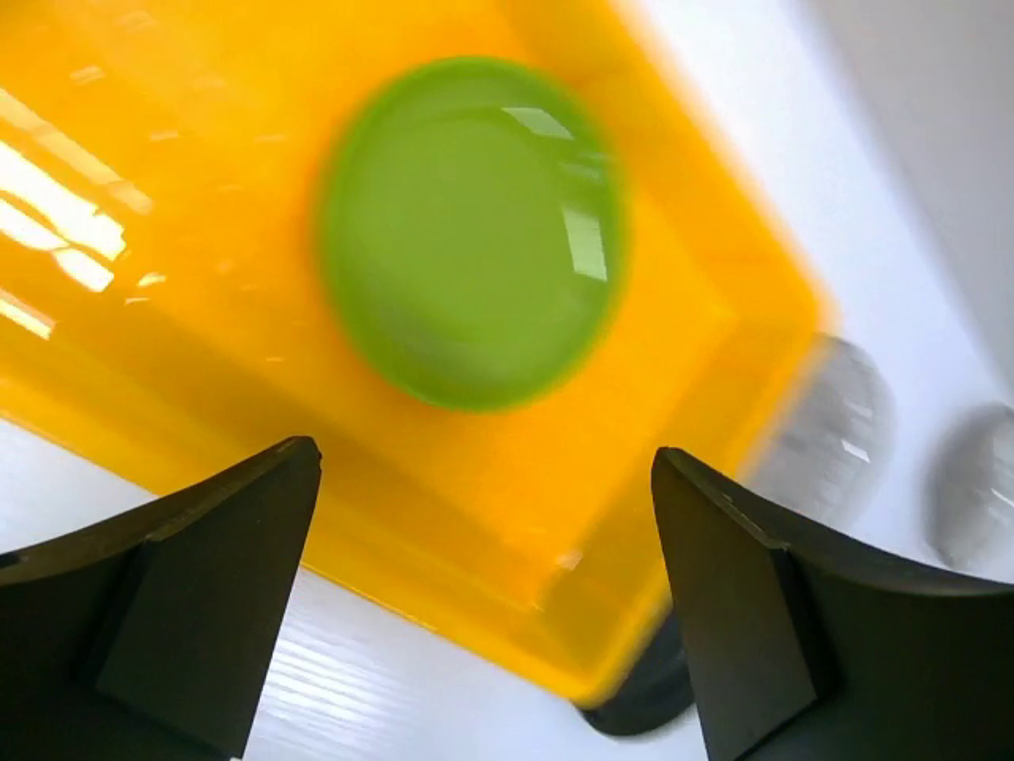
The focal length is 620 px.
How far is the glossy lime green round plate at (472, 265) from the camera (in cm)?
27.4
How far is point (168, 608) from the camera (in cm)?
8.7
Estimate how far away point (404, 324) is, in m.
0.28
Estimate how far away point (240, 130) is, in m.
0.25
